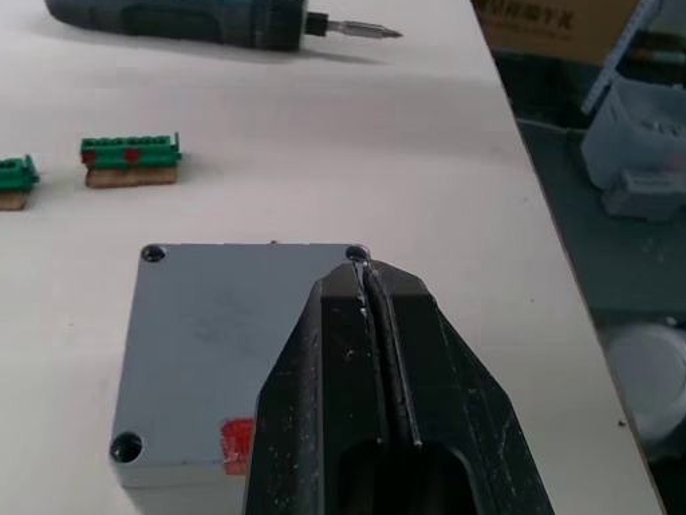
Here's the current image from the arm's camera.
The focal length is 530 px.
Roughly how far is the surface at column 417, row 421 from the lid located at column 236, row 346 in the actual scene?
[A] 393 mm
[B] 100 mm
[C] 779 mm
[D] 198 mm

B

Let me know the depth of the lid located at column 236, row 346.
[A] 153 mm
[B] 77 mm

A

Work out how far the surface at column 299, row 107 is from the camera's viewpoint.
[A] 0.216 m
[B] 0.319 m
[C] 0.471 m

B

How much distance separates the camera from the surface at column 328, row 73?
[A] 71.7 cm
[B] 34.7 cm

B

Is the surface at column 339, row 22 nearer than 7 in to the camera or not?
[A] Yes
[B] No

B

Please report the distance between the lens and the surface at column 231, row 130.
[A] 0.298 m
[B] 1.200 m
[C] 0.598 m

A

